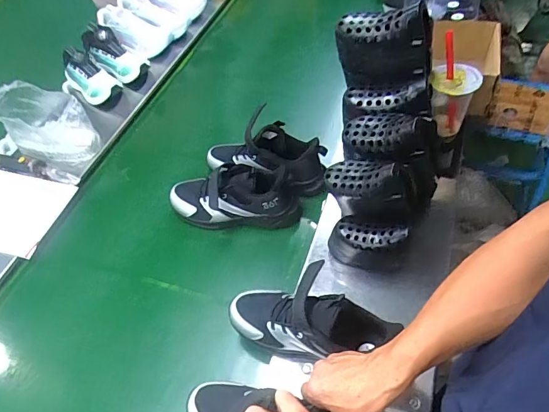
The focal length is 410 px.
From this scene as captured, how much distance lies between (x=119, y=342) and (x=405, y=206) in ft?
1.784

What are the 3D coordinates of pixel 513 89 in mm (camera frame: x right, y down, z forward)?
(626, -304, 1102)

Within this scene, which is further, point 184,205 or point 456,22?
point 456,22

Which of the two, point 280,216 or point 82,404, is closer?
point 82,404

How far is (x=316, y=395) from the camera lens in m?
0.464

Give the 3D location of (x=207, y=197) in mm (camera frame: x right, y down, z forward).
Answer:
(-131, -15, 793)

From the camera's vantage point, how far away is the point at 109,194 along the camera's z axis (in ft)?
3.016

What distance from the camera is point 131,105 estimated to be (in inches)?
45.48

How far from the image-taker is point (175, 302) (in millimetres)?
731

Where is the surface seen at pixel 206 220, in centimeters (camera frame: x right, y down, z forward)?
(-13.7, 3.0, 81.3)

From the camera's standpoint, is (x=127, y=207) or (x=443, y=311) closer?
(x=443, y=311)

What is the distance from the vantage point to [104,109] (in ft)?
3.600

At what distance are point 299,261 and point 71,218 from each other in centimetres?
49.7

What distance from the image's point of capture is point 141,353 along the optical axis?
683mm

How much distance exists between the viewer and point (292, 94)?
1.098 m

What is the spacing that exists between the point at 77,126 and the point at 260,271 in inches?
21.73

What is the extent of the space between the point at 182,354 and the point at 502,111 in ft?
3.219

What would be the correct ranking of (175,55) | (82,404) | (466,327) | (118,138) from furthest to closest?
(175,55) → (118,138) → (82,404) → (466,327)

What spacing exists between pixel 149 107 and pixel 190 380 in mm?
730

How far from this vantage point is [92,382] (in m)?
0.660

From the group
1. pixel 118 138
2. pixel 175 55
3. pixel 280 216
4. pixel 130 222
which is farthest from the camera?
pixel 175 55

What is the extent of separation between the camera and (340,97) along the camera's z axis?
3.597 feet
